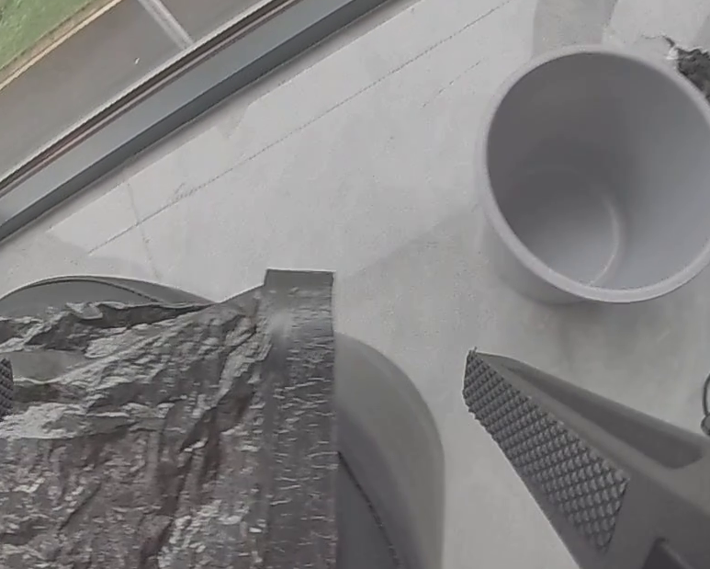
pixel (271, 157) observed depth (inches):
27.0
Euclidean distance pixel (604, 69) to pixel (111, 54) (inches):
25.1
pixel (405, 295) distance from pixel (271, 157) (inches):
10.9
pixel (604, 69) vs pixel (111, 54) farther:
pixel (111, 54)
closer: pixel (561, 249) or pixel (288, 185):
pixel (561, 249)
